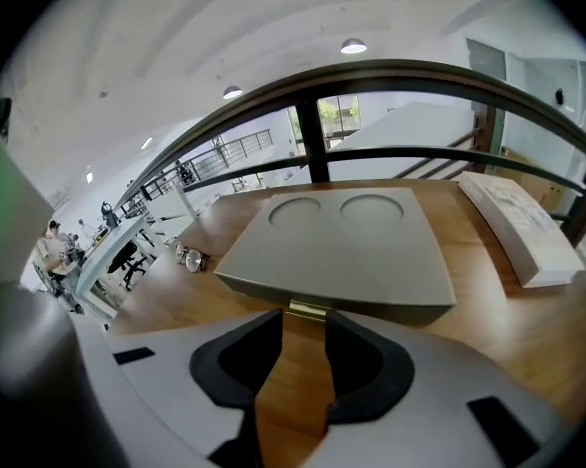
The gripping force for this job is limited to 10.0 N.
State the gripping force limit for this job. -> The gripping force limit is 10.0 N.
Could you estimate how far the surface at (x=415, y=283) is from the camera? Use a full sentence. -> Seen from the camera, the surface at (x=415, y=283) lies at a depth of 9.8 cm.
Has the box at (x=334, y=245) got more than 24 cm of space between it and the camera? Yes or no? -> no
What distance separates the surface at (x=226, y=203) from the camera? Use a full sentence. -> Looking through the camera, the surface at (x=226, y=203) is about 49.6 cm away.
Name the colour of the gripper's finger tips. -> The gripper's finger tips are black.
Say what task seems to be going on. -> The gripper seems to be reaching for the flat box in front of it, perhaps to open or grasp it by its front tab.
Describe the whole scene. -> A gripper with two black fingers points at a flat grey box with two round marks on its top, resting on a wooden surface. A white box sits to the right, and a dark railing runs behind the surface. Beyond it is a bright indoor space with white walls, ceiling lights, and people near a table on the left.
